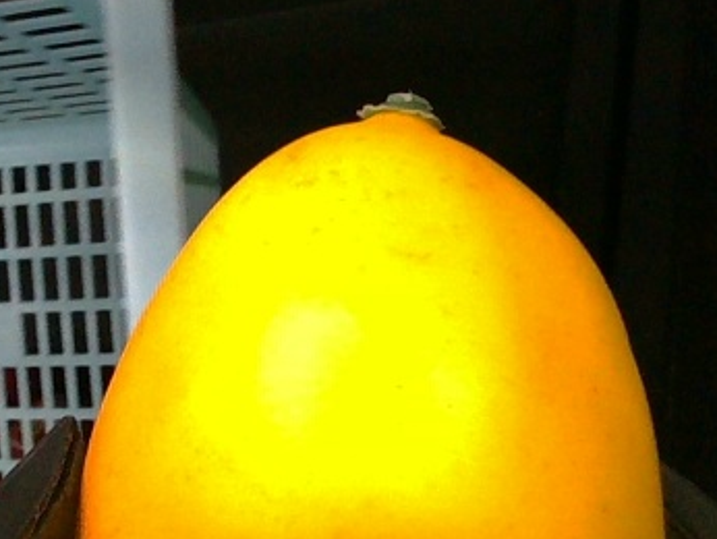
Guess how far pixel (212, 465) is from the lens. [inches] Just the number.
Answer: 2.6
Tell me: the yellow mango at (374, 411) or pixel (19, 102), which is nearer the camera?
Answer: yellow mango at (374, 411)
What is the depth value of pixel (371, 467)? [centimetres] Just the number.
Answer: 6.6
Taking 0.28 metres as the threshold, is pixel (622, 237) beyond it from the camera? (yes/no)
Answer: Yes
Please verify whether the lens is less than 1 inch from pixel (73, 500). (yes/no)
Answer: No
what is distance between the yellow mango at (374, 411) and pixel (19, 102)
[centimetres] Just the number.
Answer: 32.7
